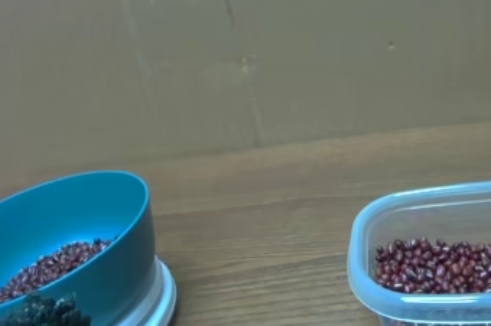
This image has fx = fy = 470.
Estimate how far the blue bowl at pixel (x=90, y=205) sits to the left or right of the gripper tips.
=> 19.1cm to the left
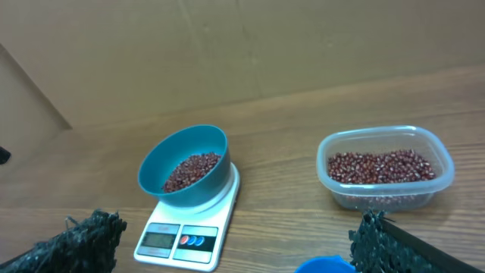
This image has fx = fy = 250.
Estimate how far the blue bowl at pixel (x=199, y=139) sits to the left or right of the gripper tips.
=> 8.5cm to the left
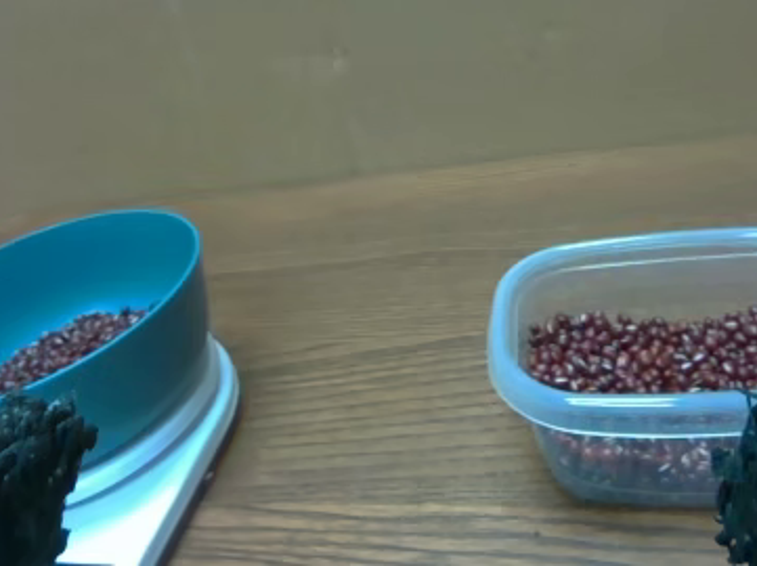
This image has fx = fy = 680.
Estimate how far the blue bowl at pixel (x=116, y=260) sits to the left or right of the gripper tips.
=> 18.1cm to the left
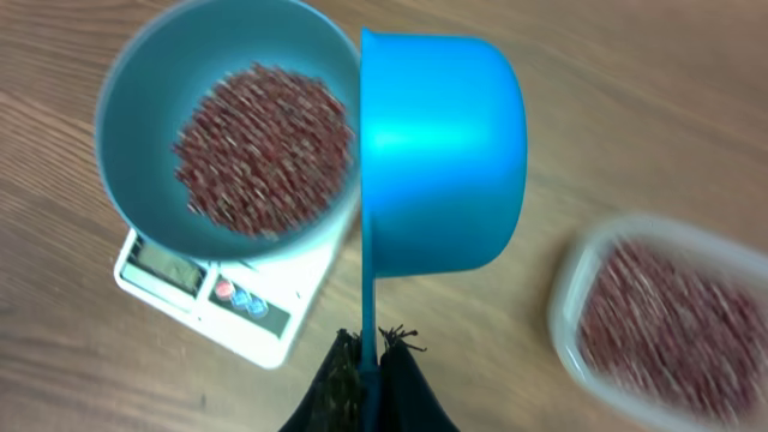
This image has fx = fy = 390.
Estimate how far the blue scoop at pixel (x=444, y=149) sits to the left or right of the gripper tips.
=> 1.6cm to the right
